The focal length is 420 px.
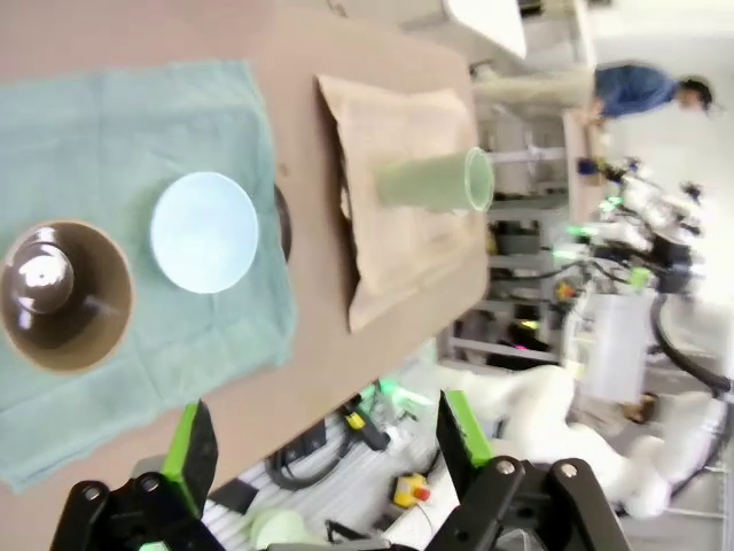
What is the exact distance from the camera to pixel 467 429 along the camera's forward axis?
0.114 m

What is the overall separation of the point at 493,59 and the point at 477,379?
324.1cm

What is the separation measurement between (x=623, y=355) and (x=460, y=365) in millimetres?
1055

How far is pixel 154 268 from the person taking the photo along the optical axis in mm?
380

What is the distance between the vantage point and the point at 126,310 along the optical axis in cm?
22.2

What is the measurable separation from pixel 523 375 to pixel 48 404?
0.894 metres

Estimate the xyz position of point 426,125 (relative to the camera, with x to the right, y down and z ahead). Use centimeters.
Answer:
(12.5, -29.2, 72.3)

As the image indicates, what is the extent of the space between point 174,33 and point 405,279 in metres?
0.499

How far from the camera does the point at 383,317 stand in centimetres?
69.0

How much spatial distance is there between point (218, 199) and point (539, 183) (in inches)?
174.00

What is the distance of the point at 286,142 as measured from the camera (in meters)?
0.502

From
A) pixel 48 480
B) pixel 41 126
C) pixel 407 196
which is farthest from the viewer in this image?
pixel 407 196

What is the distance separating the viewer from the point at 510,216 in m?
2.272

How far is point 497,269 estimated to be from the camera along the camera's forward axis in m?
2.570

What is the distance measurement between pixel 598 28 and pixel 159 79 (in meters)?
3.849

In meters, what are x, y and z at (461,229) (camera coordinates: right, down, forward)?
(0.214, -0.114, 0.840)

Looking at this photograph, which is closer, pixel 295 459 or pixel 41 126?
pixel 41 126

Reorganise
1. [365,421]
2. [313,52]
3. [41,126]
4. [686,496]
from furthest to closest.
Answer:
[686,496]
[365,421]
[313,52]
[41,126]

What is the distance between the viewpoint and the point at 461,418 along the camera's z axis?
0.390 ft

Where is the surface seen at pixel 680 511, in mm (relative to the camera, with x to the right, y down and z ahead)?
(2621, 1845, 2263)

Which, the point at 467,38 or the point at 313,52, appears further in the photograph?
the point at 467,38

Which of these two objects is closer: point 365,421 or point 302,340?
point 302,340

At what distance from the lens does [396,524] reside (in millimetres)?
970
